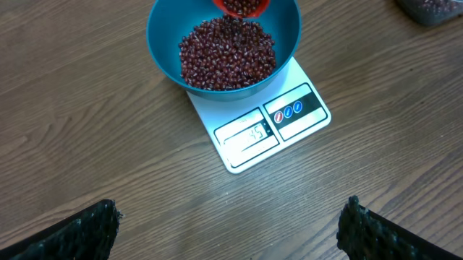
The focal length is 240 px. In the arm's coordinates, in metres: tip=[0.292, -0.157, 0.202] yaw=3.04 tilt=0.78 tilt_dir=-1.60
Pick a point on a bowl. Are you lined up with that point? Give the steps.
Bowl: pixel (163, 36)
Where the gripper would land if it went straight down: (241, 209)
Error right in the image ~ -0.092 m
Error up in the image ~ 0.197 m
Image right, in the arm's axes = (cos(yaw), sin(yaw)) = (cos(3.04), sin(3.04)) = (-0.995, 0.101)
Image up, in the arm's axes = (-sin(yaw), cos(yaw)) = (-0.101, -0.995)
Move = error right * image right + error up * image up = -0.092 * (-0.995, 0.101) + 0.197 * (-0.101, -0.995) = (0.072, -0.205) m
Target = tip + move = (0.292, -0.157) + (0.072, -0.205) = (0.364, -0.362) m
Distance to move = sqrt(0.072**2 + (-0.205)**2) = 0.217 m
Lined up (within 0.02 m)? 0.217 >= 0.02, so no
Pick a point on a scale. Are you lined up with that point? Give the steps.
Scale: pixel (294, 118)
Where the gripper would land if it went straight down: (241, 209)
Error right in the image ~ 0.068 m
Error up in the image ~ 0.113 m
Image right, in the arm's axes = (cos(yaw), sin(yaw)) = (cos(3.04), sin(3.04)) = (-0.995, 0.101)
Image up, in the arm's axes = (-sin(yaw), cos(yaw)) = (-0.101, -0.995)
Move = error right * image right + error up * image up = 0.068 * (-0.995, 0.101) + 0.113 * (-0.101, -0.995) = (-0.079, -0.106) m
Target = tip + move = (0.292, -0.157) + (-0.079, -0.106) = (0.213, -0.263) m
Distance to move = sqrt((-0.079)**2 + (-0.106)**2) = 0.132 m
Lined up (within 0.02 m)? 0.132 >= 0.02, so no
